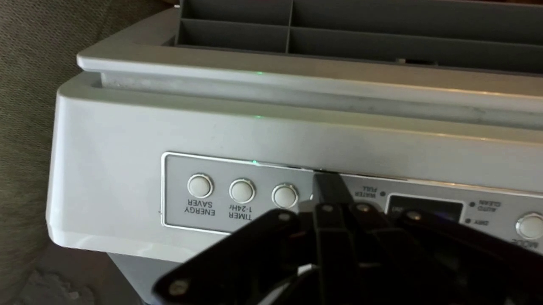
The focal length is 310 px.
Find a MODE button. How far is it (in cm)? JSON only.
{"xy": [531, 225], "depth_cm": 17.2}
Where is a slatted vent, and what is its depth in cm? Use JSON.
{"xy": [360, 38], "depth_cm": 21.5}
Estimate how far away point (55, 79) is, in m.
0.325
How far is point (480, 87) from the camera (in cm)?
17.3
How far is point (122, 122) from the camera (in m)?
0.187
